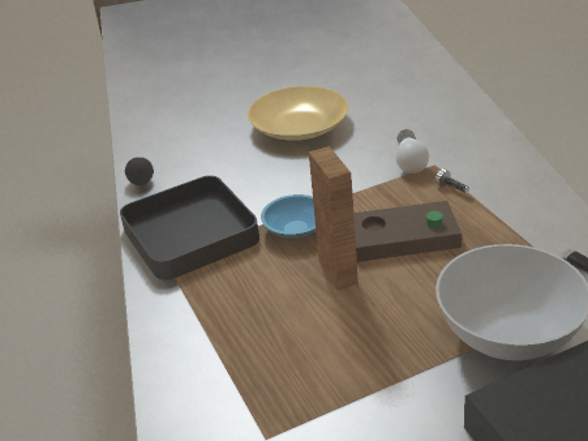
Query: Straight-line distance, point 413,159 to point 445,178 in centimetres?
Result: 4.9
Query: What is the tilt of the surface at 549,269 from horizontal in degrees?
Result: 69
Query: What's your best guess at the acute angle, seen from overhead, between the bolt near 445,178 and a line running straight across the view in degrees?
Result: 50
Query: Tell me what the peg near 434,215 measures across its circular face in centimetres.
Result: 2.0
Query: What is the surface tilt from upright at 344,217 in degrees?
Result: 0
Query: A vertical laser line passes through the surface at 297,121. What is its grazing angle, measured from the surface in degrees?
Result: 90
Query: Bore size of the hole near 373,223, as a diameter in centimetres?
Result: 3.0
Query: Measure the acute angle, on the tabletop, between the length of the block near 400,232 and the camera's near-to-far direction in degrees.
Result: 88
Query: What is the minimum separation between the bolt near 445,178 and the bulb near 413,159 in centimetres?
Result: 2.8
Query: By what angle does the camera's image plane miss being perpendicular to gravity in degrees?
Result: 54
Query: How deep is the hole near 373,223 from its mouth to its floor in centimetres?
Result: 1.0
